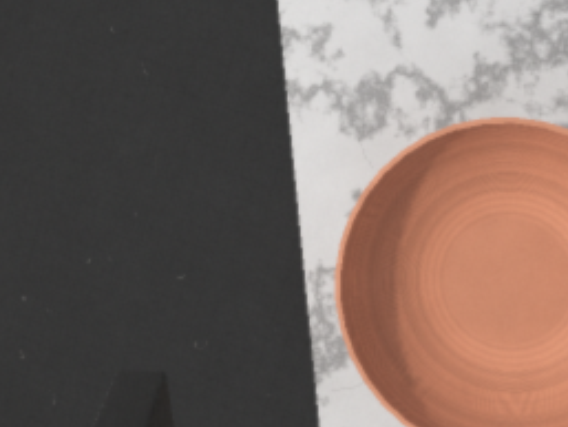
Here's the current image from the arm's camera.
what is distance of the spot at pixel (447, 1) to the camera

about 45.6 centimeters

what is distance of the spot at pixel (540, 7) to the camera

about 43.7 centimeters

what is distance of the bowl near (509, 290) to the camera

about 44.4 centimeters

what is distance of the spot at pixel (390, 290) to the camera

about 45.7 centimeters

what is distance of the spot at pixel (20, 339) to the camera

about 57.1 centimeters

what is distance of the spot at pixel (390, 80) to the camera

about 47.0 centimeters

does the spot at pixel (146, 45) exceed 40 centimeters in distance from the camera
Yes or no?

yes

